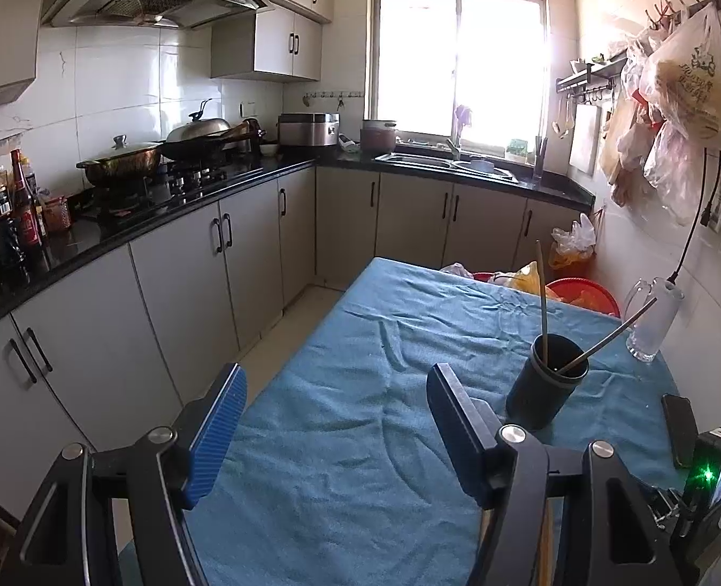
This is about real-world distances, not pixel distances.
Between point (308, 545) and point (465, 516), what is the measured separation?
15.6 cm

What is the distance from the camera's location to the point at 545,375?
325 mm

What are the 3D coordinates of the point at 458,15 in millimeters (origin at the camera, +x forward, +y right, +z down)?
(1460, 666, -1741)

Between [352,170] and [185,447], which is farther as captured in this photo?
[352,170]

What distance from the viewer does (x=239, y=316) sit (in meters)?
1.342

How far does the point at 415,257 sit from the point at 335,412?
1.424m

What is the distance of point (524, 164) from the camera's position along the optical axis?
1.759m

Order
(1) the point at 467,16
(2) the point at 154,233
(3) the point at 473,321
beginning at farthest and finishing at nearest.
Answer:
(1) the point at 467,16, (2) the point at 154,233, (3) the point at 473,321

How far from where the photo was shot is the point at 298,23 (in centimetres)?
143.7

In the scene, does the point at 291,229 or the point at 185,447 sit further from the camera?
the point at 291,229

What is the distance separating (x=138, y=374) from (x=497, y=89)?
7.669ft

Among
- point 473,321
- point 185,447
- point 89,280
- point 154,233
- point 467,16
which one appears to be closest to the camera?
point 185,447

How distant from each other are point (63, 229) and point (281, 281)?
107.8 cm

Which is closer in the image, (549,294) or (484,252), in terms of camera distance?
(549,294)

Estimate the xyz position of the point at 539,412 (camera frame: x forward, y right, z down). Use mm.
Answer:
(347, 224, 148)

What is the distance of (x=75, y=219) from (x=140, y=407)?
0.681 m

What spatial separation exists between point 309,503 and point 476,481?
0.889 feet

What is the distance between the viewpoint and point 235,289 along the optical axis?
126.9 cm

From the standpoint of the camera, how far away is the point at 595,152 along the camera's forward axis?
1.204 metres

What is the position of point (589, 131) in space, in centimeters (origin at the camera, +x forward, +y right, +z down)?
(121.4, 117.4, -79.0)

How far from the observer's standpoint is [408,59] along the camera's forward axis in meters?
1.751

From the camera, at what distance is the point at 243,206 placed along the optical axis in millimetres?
1185

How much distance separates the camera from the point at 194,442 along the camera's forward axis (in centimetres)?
7.1
